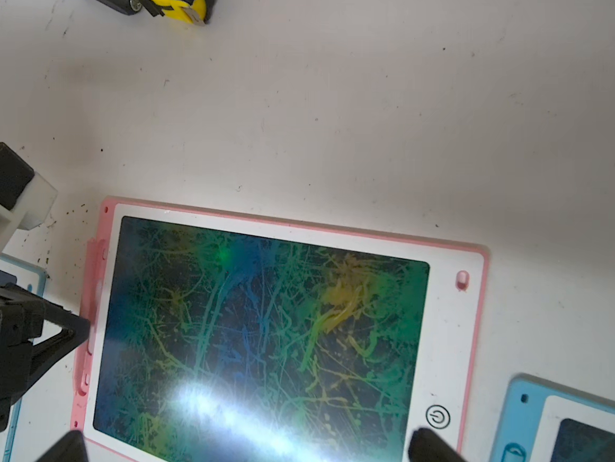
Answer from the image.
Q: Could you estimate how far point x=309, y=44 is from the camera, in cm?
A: 26 cm
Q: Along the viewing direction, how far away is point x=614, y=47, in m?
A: 0.23 m
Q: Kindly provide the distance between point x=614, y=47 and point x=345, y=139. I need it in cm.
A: 14 cm
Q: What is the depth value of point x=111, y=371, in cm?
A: 26 cm
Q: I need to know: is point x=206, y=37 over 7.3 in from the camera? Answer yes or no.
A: yes
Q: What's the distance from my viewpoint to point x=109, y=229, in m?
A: 0.27 m
